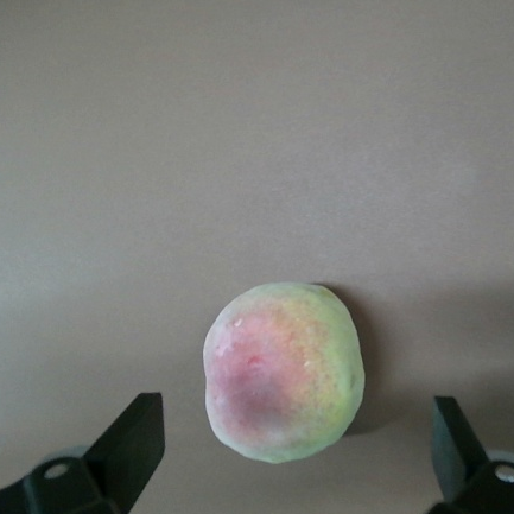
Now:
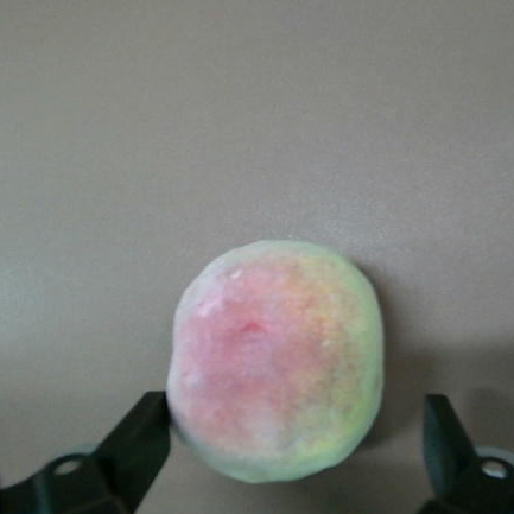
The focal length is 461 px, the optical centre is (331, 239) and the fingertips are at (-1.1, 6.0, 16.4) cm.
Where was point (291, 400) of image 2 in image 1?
[288, 407]
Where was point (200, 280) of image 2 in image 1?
[215, 328]
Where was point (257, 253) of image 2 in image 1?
[251, 303]
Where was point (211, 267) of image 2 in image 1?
[222, 316]
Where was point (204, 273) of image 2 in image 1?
[218, 321]
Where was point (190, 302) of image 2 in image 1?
[211, 345]
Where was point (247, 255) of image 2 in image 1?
[245, 305]
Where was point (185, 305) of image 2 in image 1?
[208, 347]
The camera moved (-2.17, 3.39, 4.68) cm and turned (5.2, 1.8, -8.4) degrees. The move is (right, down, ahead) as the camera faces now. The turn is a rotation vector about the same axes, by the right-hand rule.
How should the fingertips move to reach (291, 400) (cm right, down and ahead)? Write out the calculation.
Match in image 1: (288, 407)
Lens distortion: small
Corrected for the turn = (288, 407) rotated by (-5.2, -1.8, 8.4) degrees = (243, 447)
Disparity in x = 243 - 291 = -48 px
Pixels from centre = 243 - 331 = -88 px
Depth = (focal length * move right - pixels from centre * move ahead) / disparity = (461 * (-2.17) - (-88) * 4.68) / (-48) = (-1000.37 - (-411.84)) / (-48) = -588.53 / (-48) = 12.3 cm
Right of the camera = (x - centre x) * depth / focal length = (291 - 331) * 12.3 / 461 = -1.1 cm
Down from the camera = (y - centre y) * depth / focal length = (400 - 239) * 12.3 / 461 = 4.3 cm
Offset = (right, down, depth) - fingertips = (-1.1, 4.3, 12.3) - (-1.1, 6.0, 16.4) = (0.0, -1.7, -4.1) cm
Between the fingers? no
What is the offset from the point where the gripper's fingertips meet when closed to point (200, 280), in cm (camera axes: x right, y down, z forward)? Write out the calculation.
Match in image 1: (215, 328)
Lens distortion: small
Corrected for the turn = (215, 328) rotated by (-5.2, -1.8, 8.4) degrees = (182, 353)
Disparity in y = 353 - 280 = 73 px
Pixels from centre = 353 - 239 = 114 px
Depth = (focal length * move down - pixels from centre * move ahead) / disparity = (461 * 3.39 - 114 * 4.68) / 73 = (1562.79 - 533.52) / 73 = 1029.27 / 73 = 14.1 cm
Right of the camera = (x - centre x) * depth / focal length = (200 - 331) * 14.1 / 461 = -4.0 cm
Down from the camera = (y - centre y) * depth / focal length = (280 - 239) * 14.1 / 461 = 1.3 cm
Offset = (right, down, depth) - fingertips = (-4.0, 1.3, 14.1) - (-1.1, 6.0, 16.4) = (-2.9, -4.7, -2.3) cm
Between the fingers? no
